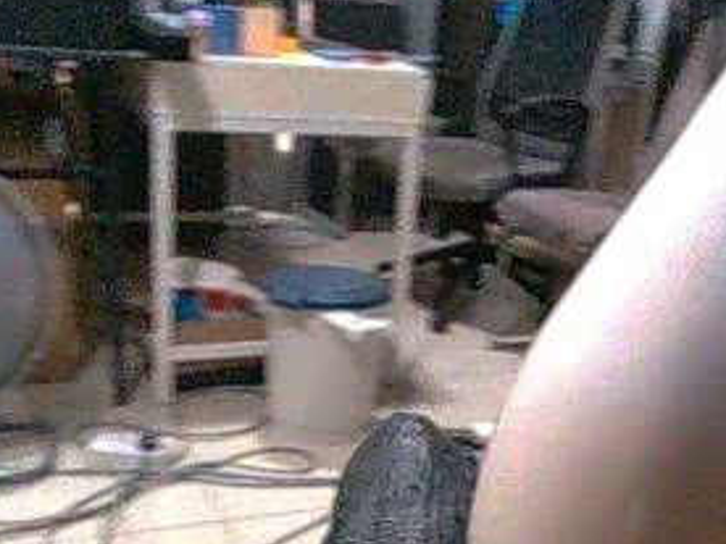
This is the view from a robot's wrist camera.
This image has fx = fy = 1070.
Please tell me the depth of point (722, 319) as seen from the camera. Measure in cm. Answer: About 6.1 cm
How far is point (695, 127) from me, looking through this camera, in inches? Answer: About 2.7 in
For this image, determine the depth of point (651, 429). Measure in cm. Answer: About 6.1 cm
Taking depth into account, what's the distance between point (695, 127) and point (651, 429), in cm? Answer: About 2.0 cm
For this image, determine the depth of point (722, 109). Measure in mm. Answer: About 67 mm
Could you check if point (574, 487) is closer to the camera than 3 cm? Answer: No
